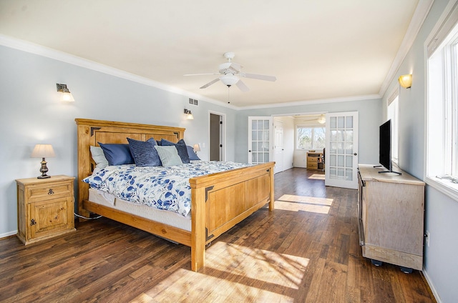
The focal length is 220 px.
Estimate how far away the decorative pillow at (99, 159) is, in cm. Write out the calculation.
Endpoints: (92, 145), (97, 171)
Physical span ≈ 38.4 cm
Apparent span = √((97 - 92)² + (171 - 145)²) = 26 px
Depth = focal length × physical span / apparent span = 220 × 38.4 / 26 = 324.9 cm
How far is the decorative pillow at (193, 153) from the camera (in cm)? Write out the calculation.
Endpoints: (186, 145), (196, 160)
Physical span ≈ 36.2 cm
Apparent span = √((196 - 186)² + (160 - 145)²) = 18 px
Depth = focal length × physical span / apparent span = 220 × 36.2 / 18 = 442.4 cm
